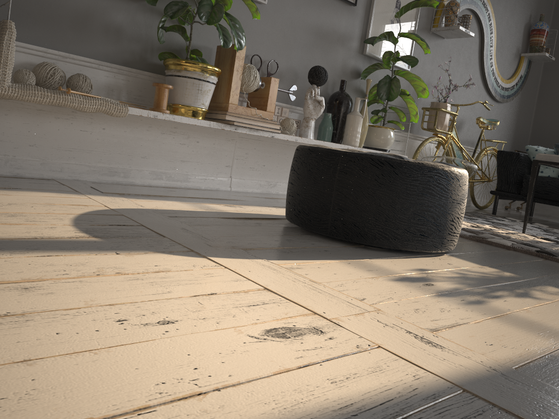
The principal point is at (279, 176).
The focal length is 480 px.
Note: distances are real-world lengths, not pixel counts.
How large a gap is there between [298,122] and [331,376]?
8.34ft

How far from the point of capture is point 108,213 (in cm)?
165

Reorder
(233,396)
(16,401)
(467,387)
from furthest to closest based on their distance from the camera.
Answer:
(467,387)
(233,396)
(16,401)

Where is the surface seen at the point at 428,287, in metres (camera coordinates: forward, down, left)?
(1.30, 0.30, -0.40)

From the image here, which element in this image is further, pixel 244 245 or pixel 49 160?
pixel 49 160

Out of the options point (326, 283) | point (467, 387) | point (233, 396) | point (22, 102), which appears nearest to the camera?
point (233, 396)

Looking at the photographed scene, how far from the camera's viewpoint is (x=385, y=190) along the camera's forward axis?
1.69 m

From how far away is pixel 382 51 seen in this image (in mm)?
3735

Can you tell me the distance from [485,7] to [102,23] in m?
3.69

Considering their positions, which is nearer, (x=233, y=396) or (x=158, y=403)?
(x=158, y=403)

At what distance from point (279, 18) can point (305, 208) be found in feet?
5.48

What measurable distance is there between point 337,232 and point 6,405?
1333mm

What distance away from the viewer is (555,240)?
278 cm

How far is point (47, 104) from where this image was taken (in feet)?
6.57

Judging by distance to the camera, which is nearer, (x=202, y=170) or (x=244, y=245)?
(x=244, y=245)

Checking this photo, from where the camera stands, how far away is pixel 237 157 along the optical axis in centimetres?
301

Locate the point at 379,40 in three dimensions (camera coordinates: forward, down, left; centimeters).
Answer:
(344, -97, -71)

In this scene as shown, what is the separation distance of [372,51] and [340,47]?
0.33 meters

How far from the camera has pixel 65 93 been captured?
201 centimetres

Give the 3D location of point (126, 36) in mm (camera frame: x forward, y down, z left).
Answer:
(2459, -714, 777)

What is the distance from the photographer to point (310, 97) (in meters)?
3.10

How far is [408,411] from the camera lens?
0.63 m

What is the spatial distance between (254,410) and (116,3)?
229cm
